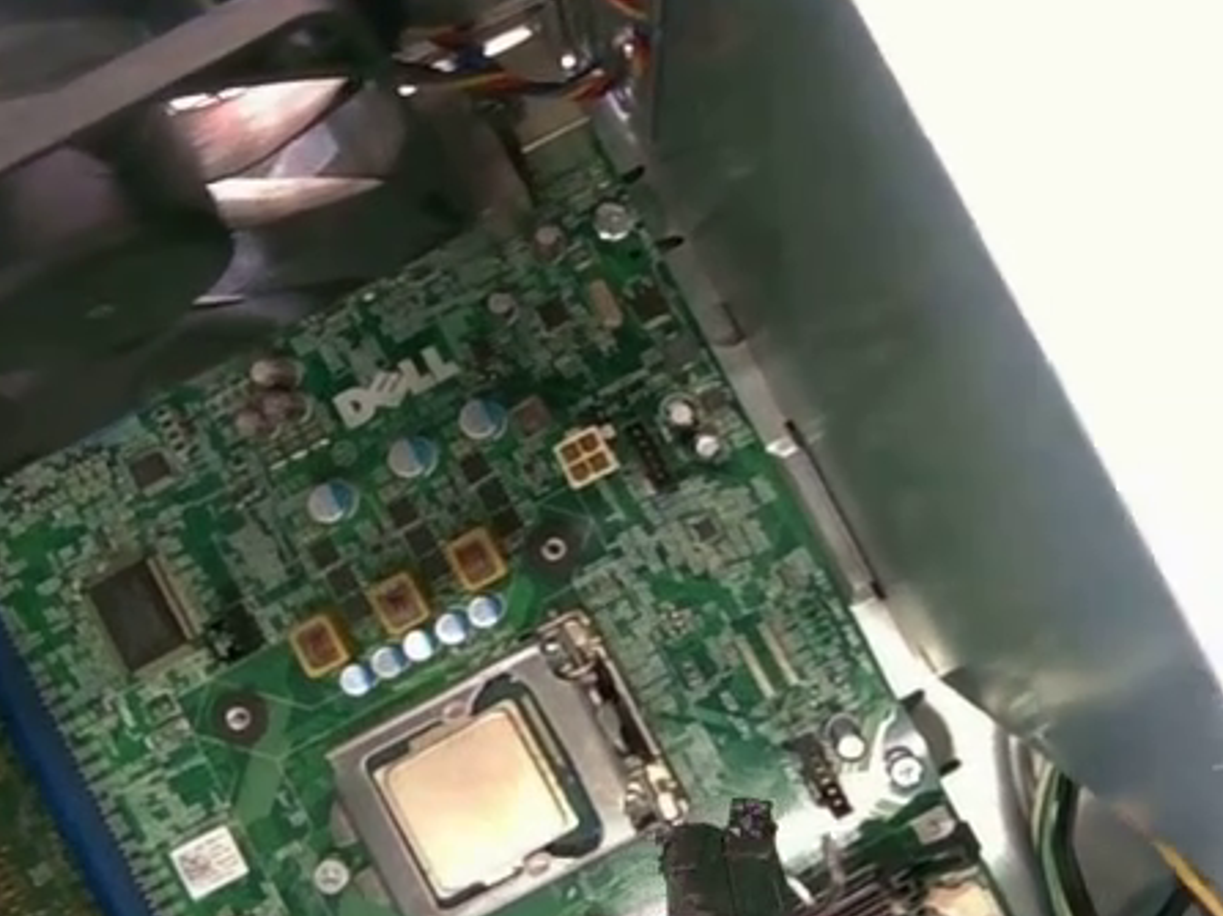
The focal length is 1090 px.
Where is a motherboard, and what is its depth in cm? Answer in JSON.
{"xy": [366, 651], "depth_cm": 22.9}
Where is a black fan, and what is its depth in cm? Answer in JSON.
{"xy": [80, 171], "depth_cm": 11.8}
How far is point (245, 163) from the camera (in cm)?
13.4
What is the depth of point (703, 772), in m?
0.231
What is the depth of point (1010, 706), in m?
0.176
